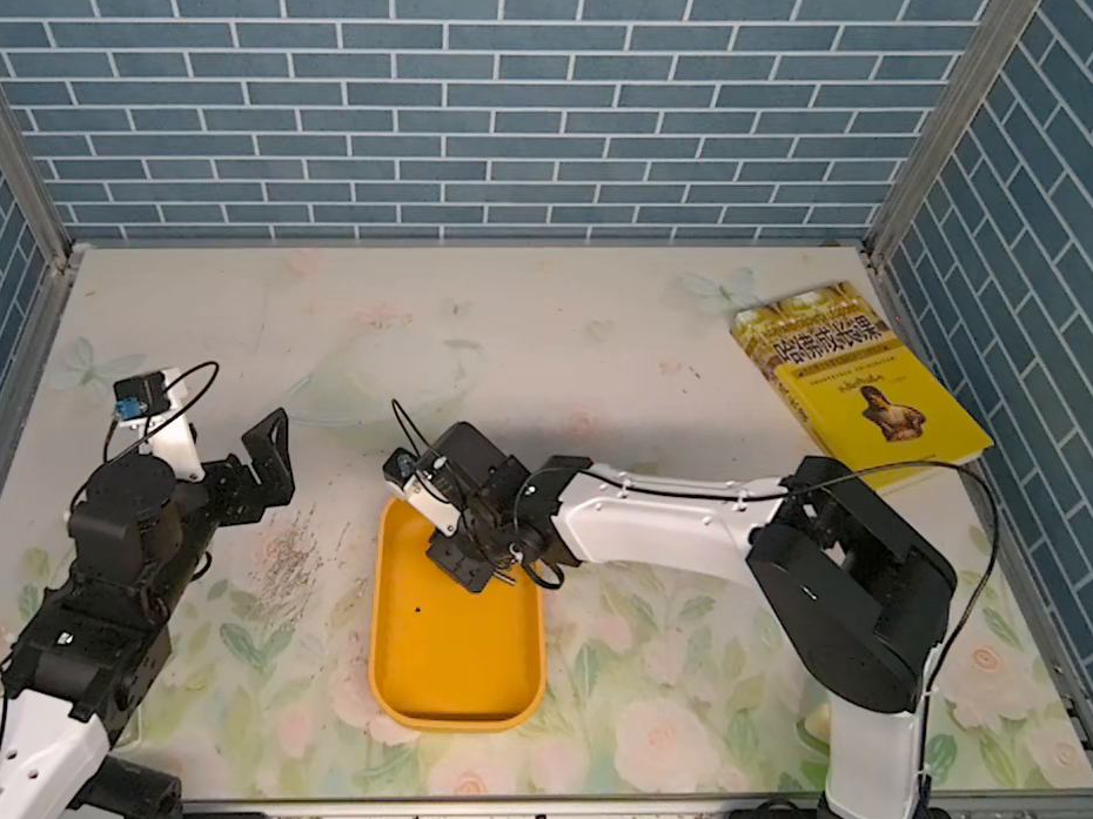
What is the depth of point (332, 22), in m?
1.007
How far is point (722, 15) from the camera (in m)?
1.003
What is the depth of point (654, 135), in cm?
113.5
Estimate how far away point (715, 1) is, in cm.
98.8
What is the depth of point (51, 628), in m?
0.562
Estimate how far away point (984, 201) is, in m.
1.058
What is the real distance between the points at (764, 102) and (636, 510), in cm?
69.0
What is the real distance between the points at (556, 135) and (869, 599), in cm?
74.9
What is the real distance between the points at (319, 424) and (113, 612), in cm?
48.1
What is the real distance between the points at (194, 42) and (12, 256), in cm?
39.8
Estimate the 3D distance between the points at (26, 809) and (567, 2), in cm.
89.2
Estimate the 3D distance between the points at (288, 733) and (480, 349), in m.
0.502
